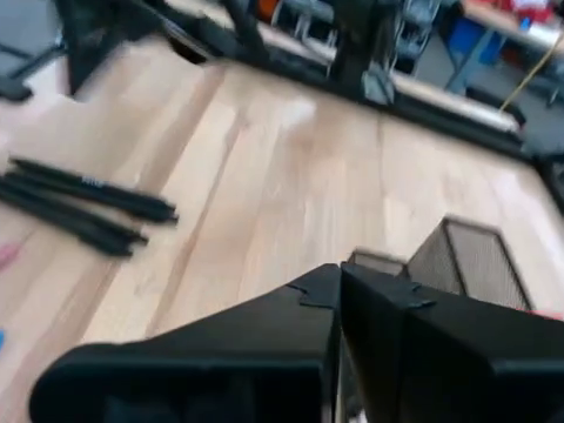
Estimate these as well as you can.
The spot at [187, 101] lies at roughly 18.6 in from the camera.
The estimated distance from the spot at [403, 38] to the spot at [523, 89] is 88.5 in.
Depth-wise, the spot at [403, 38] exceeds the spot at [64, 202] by 62.9 in.
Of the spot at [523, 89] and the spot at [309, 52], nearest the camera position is the spot at [309, 52].
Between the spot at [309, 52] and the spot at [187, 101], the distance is 10.7 in.
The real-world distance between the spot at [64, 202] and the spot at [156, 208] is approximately 2.8 in.
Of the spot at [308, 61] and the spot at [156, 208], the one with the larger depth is the spot at [308, 61].
